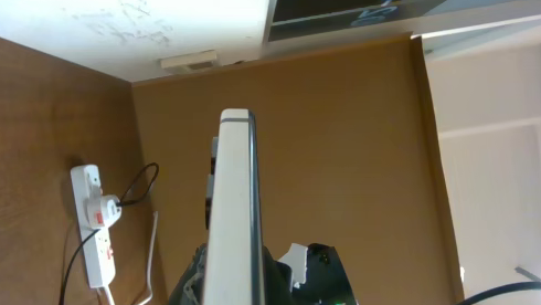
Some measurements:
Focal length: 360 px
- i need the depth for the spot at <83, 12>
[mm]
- about 407 mm
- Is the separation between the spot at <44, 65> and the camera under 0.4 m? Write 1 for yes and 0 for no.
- 0
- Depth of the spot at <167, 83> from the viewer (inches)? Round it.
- about 38 in
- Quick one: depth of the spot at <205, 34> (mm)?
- about 602 mm
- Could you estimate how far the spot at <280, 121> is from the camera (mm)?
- about 977 mm
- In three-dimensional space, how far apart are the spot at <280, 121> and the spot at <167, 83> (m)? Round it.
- about 0.33 m
